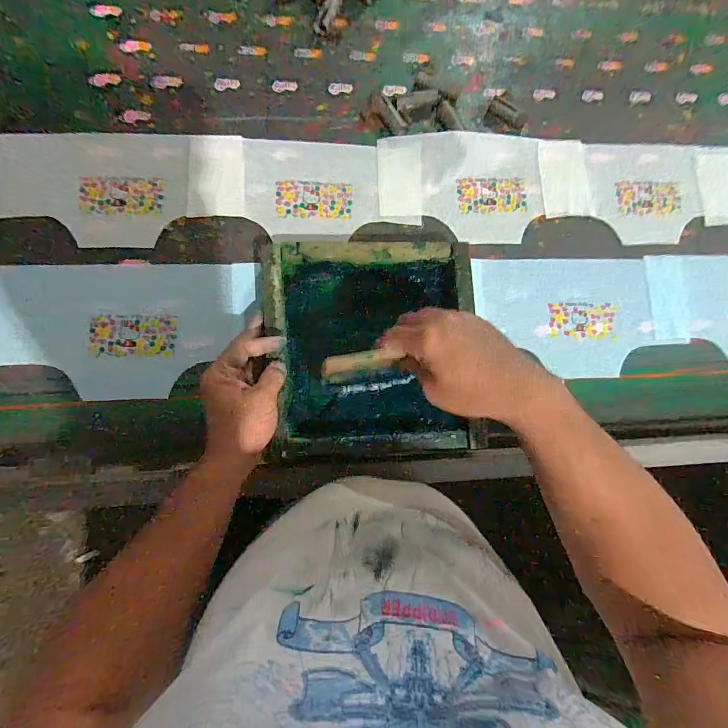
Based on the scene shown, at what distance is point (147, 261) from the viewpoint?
1.607 feet

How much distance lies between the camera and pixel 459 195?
1.774 feet

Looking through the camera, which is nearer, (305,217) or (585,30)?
(305,217)

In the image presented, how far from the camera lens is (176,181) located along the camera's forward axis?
1.666 ft

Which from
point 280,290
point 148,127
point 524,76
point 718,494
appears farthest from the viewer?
point 718,494

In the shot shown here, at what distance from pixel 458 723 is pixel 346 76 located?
0.696 meters

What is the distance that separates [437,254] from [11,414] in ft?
1.705

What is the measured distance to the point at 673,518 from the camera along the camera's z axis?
1.000 ft

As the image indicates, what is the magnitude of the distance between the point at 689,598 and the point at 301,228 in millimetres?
526

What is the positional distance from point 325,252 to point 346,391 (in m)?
0.169

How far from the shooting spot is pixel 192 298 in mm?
486

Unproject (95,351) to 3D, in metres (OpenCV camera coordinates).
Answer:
(-0.324, -0.015, 0.469)

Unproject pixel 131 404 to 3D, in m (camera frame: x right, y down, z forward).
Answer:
(-0.280, 0.049, 0.468)

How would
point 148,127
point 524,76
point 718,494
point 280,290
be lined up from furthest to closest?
point 718,494
point 524,76
point 148,127
point 280,290

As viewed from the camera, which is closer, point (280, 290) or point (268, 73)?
point (280, 290)

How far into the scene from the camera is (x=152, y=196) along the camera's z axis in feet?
1.643

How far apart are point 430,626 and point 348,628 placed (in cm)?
5.8

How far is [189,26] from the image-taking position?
0.540m

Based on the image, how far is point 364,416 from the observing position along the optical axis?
0.470 meters

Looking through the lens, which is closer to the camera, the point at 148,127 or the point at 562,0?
the point at 148,127

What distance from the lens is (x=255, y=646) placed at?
25.2 centimetres

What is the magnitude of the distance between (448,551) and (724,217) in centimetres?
64.0

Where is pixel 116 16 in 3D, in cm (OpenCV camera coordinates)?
(-33.6, -47.2, 52.8)
